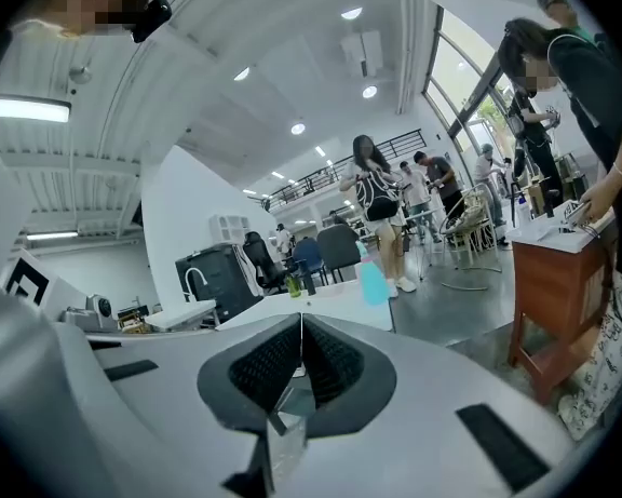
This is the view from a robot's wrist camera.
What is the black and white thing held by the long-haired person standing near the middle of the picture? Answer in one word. Bag
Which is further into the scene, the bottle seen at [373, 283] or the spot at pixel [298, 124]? spot at pixel [298, 124]
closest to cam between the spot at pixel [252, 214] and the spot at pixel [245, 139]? spot at pixel [252, 214]
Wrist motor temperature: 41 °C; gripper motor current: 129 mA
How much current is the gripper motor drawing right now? The gripper motor is drawing 129 mA.
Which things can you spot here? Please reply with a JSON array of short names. ["gripper", "people", "chairs", "white table", "bottles", "backpack", "wooden cabinet", "ceiling lights", "windows", "railing", "faucet"]
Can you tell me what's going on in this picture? A wide-angle view past a gripper shows a bright, high-ceilinged room where several people stand around tables, chairs and equipment.
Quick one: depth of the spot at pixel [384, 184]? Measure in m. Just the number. 1.25
